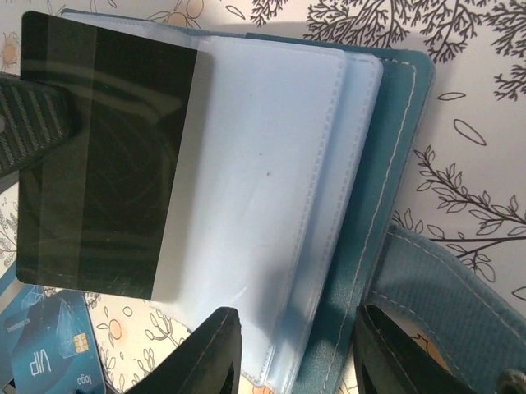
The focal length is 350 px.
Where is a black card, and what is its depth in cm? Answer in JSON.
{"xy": [101, 156], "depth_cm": 11.0}
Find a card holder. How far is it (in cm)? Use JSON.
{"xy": [274, 180], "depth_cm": 9.6}
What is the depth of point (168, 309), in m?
0.13
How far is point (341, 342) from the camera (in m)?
0.10
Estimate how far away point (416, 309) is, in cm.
8.8
